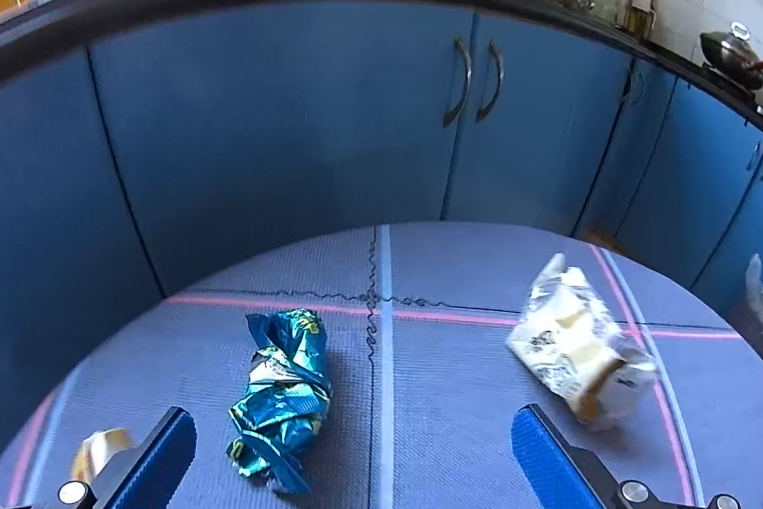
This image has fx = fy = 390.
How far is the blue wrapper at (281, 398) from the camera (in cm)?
14.1
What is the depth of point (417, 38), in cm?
29.8
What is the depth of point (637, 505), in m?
0.057
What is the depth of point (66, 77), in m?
0.155
